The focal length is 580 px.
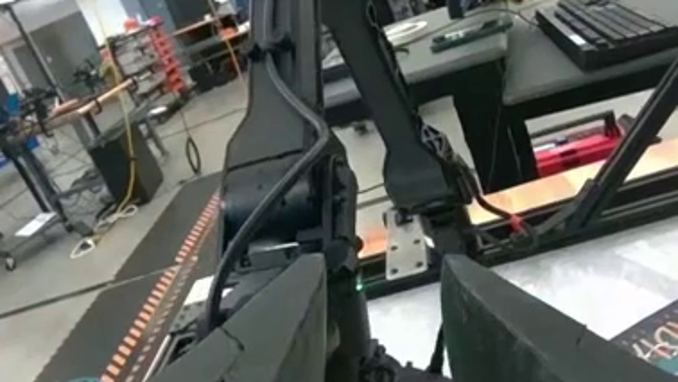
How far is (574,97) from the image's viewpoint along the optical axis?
1014 mm

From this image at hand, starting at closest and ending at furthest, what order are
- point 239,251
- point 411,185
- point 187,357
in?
1. point 187,357
2. point 239,251
3. point 411,185

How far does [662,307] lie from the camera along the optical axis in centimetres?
57.2

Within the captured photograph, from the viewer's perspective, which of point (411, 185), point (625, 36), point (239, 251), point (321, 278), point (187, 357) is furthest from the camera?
point (625, 36)

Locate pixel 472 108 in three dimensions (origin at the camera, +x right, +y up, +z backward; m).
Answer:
(0.283, 0.175, -1.233)

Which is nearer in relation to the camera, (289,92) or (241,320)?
(241,320)

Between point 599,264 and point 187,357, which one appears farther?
point 599,264

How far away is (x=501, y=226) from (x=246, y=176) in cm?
52.6

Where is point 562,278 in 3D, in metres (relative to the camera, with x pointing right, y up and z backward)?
(0.254, -0.100, -0.667)

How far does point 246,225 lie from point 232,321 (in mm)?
238

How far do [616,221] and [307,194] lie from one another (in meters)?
0.534

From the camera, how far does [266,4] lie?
372mm

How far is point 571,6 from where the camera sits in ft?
4.344

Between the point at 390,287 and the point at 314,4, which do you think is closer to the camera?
the point at 314,4

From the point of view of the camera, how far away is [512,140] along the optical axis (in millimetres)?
1247

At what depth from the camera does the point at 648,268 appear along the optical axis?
62.9cm

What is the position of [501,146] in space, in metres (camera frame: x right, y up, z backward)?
(0.350, 0.097, -1.259)

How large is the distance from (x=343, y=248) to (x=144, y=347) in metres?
2.703

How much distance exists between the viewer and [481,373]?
8.3cm

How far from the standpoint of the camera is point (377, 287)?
75.2 centimetres

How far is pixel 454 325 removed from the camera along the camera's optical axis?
3.69 inches

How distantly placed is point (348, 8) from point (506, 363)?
1.438ft

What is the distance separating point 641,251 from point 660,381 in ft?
2.203
